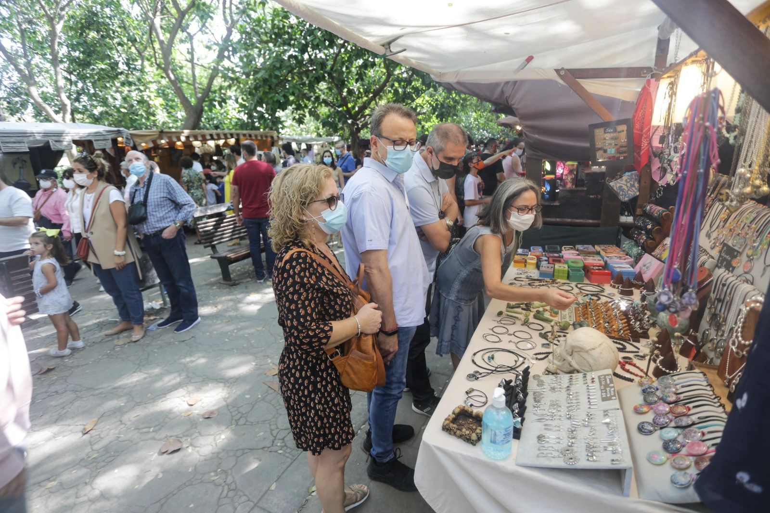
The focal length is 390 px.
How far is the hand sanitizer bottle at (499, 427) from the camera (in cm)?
132.7
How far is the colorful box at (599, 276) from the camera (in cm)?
299.6
